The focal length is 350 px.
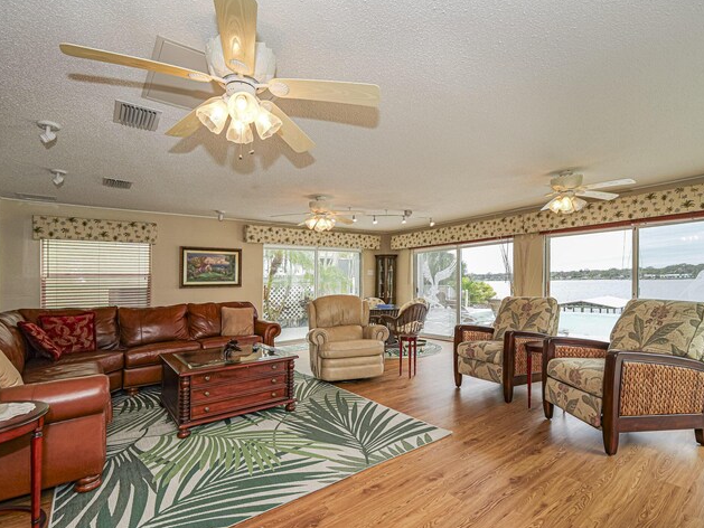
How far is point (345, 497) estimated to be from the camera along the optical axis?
203 centimetres

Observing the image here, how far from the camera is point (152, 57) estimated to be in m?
1.71

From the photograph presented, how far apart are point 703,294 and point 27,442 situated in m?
6.24

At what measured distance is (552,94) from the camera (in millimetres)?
2072

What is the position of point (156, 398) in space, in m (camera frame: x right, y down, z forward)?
(-2.07, 1.43, 3.67)

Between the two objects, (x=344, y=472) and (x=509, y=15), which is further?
(x=344, y=472)

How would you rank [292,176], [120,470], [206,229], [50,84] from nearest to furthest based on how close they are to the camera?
[50,84], [120,470], [292,176], [206,229]

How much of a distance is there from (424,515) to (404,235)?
6.15 m

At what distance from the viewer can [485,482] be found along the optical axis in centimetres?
217

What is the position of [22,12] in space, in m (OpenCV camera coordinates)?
(-1.34, -1.02, 1.41)

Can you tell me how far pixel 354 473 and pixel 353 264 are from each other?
5900 millimetres

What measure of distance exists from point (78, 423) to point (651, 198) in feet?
19.3

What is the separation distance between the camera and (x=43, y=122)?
7.81 ft

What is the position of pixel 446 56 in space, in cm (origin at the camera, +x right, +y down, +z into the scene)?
(46, -102, 170)

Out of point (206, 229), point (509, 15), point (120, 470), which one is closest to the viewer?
point (509, 15)

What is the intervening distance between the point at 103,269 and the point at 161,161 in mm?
3168

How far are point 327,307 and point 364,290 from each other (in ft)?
10.9

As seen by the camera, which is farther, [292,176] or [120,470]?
[292,176]

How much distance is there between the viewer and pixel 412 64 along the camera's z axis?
177cm

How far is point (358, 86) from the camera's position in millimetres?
1479

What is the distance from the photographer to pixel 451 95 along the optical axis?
6.80 feet

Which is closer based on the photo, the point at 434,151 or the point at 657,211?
the point at 434,151

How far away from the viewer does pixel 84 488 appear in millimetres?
2059
